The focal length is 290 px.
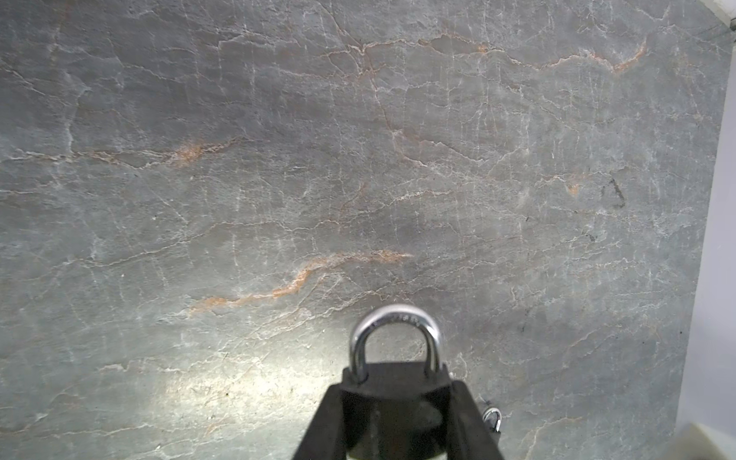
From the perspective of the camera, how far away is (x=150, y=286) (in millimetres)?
210

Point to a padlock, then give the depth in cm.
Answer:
(394,411), 7.9 cm

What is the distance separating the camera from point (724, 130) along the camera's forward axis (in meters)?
0.42

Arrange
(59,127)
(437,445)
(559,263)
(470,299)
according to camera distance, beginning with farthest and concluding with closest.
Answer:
(559,263) → (470,299) → (59,127) → (437,445)

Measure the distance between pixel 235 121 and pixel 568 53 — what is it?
0.35 metres

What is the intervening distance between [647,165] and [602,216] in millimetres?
111

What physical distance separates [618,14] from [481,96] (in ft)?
0.77

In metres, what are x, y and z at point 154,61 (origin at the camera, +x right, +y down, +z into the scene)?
(-0.140, -0.104, 0.207)

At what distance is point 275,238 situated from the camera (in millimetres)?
232

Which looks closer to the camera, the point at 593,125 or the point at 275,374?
the point at 275,374

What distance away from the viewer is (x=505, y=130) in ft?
0.96

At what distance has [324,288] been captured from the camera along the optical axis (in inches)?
9.62

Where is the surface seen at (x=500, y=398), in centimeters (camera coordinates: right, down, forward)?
(14.5, 17.2, 30.4)

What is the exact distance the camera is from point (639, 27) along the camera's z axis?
0.35 meters

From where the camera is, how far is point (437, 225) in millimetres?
274

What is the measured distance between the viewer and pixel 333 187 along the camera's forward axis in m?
0.24

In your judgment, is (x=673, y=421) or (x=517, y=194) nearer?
(x=517, y=194)

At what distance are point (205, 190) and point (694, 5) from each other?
66.3cm
